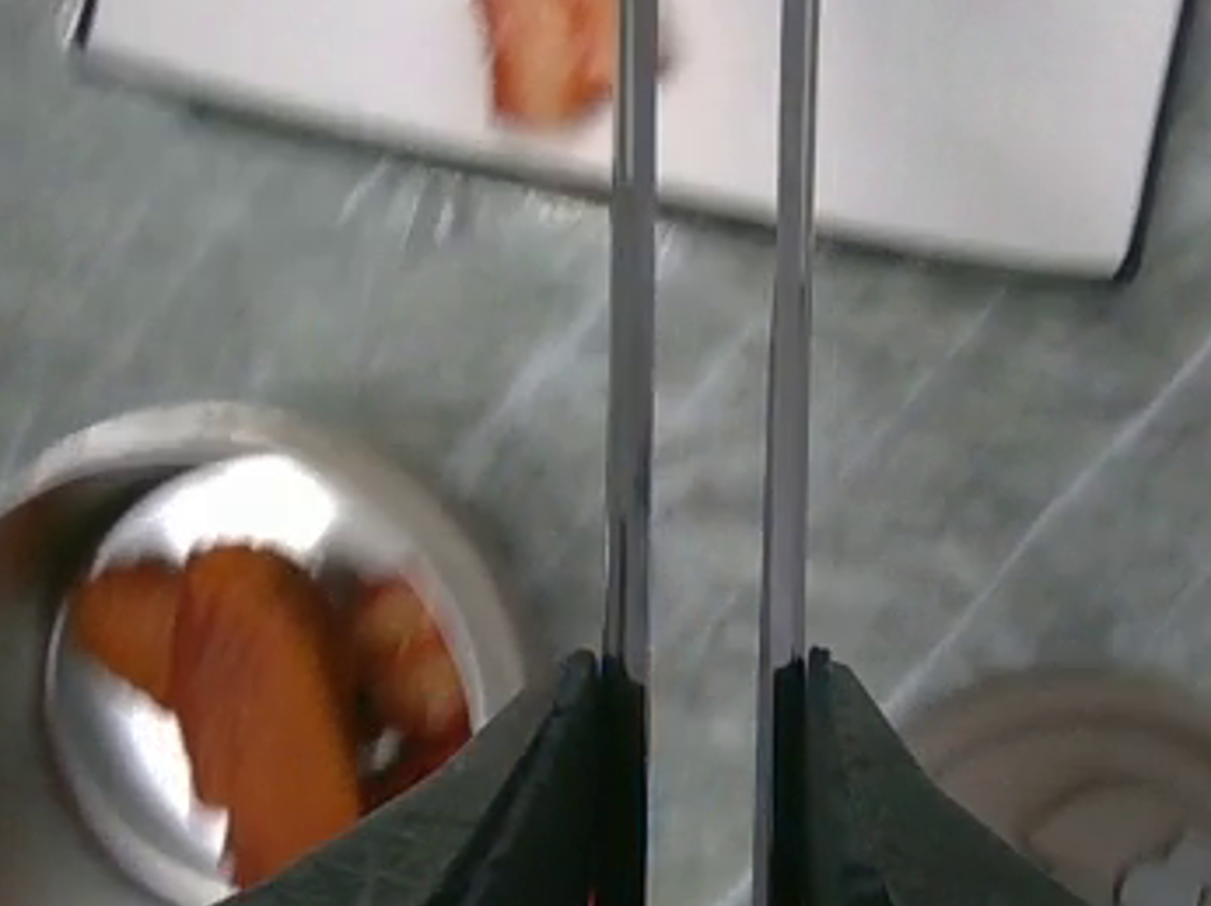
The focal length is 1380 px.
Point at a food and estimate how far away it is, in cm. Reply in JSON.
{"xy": [554, 8], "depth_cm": 26.7}
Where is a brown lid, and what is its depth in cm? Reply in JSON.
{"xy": [1114, 778], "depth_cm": 28.4}
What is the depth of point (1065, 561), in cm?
29.5
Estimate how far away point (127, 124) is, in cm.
29.2
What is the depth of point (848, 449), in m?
0.294
